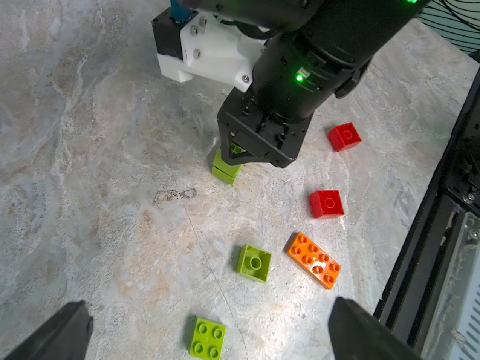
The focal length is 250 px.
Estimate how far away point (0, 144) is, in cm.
31.1
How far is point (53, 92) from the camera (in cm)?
34.7
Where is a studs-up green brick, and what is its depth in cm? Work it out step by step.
Pixel: (209, 336)
Edge pixels: (193, 337), (222, 344)
Size in the image = sqrt((222 - 193)**2 + (344 - 337)**2) = 30 px
Real size ~ 3.2 cm
Depth = focal length * real size / size in the image = 250 * 3.2 / 30 = 26.7 cm
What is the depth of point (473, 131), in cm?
43.5
